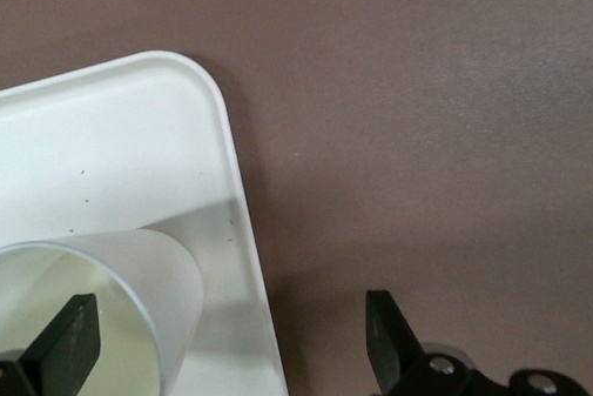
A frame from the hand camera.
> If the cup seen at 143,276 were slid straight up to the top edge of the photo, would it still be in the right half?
No.
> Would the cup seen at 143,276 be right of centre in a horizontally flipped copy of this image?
Yes.
